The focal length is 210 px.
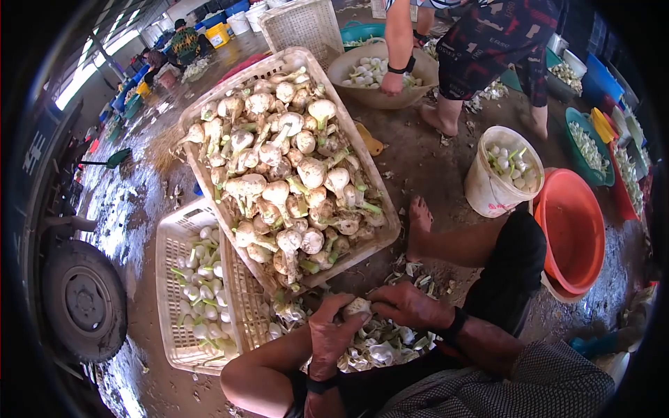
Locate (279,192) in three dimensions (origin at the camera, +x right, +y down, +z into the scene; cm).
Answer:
(-11.9, -4.5, 39.9)

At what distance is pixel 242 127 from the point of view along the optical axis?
0.386 metres

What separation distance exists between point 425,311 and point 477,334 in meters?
0.108

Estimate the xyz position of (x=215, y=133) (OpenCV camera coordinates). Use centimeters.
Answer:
(-26.8, -17.7, 37.7)

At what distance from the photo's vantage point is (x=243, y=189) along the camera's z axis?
37.1 cm

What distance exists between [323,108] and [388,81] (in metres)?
0.448

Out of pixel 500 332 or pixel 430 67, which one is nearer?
pixel 500 332

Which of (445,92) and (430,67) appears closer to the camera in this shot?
(445,92)

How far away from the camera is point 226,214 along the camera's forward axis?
1.466 ft

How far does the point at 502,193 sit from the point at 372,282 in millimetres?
525

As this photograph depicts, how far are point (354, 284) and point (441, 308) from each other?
41.0 centimetres

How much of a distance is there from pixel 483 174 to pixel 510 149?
0.229m

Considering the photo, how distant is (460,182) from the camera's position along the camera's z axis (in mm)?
779

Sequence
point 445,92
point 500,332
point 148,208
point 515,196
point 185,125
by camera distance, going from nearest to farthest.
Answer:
point 500,332
point 185,125
point 515,196
point 445,92
point 148,208

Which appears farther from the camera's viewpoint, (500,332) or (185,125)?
(185,125)

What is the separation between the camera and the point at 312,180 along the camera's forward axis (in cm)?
38.6

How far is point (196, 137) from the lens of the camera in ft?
1.207

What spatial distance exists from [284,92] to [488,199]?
695 mm

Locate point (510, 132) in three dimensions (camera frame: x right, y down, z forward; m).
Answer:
(0.622, -0.306, 0.553)

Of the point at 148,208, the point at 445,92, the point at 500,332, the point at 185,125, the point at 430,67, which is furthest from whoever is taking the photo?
the point at 148,208

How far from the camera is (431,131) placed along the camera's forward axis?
0.883 meters

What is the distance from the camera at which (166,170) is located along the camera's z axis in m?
1.114

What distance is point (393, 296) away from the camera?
32.8 cm
